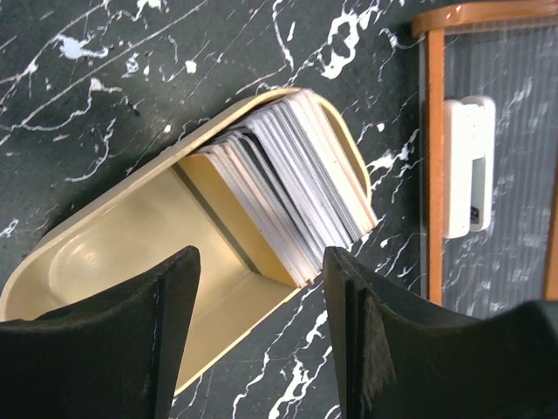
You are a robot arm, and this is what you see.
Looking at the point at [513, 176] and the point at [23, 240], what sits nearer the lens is the point at [23, 240].
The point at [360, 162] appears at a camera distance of 19.2 cm.
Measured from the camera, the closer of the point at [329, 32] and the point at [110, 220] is the point at [110, 220].
